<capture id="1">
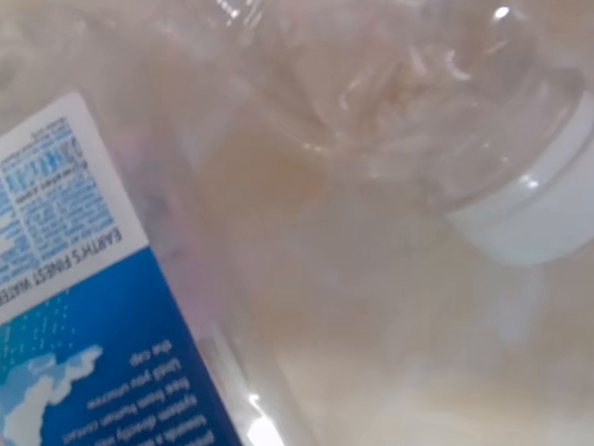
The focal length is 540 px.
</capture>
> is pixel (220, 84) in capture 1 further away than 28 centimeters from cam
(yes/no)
No.
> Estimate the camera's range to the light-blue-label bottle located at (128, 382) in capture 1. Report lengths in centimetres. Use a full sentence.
The distance between the lens and the light-blue-label bottle located at (128, 382) in capture 1 is 8.6 centimeters.
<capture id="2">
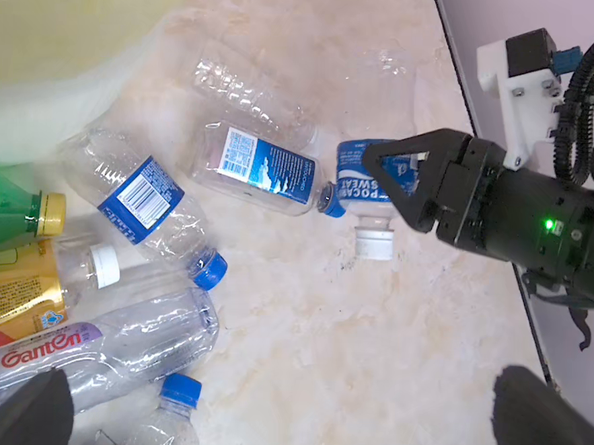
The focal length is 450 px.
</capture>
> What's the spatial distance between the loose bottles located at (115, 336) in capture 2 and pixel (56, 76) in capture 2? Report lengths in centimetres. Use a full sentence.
The direct distance between the loose bottles located at (115, 336) in capture 2 and pixel (56, 76) in capture 2 works out to 22.7 centimeters.
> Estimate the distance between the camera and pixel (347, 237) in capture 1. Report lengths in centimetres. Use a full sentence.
From the lens, pixel (347, 237) in capture 1 is about 14.6 centimeters away.
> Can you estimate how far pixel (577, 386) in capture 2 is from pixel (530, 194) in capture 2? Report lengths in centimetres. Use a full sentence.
Pixel (530, 194) in capture 2 and pixel (577, 386) in capture 2 sit about 52.1 centimeters from each other.
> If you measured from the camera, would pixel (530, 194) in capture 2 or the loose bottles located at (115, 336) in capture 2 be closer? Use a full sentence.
In the depth comparison of pixel (530, 194) in capture 2 and the loose bottles located at (115, 336) in capture 2, the closer one is pixel (530, 194) in capture 2.
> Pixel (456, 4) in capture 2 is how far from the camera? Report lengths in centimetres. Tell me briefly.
Pixel (456, 4) in capture 2 sits 67.8 centimeters from the camera.
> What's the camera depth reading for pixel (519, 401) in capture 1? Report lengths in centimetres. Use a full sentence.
Measured from the camera, pixel (519, 401) in capture 1 is 15.3 centimeters away.
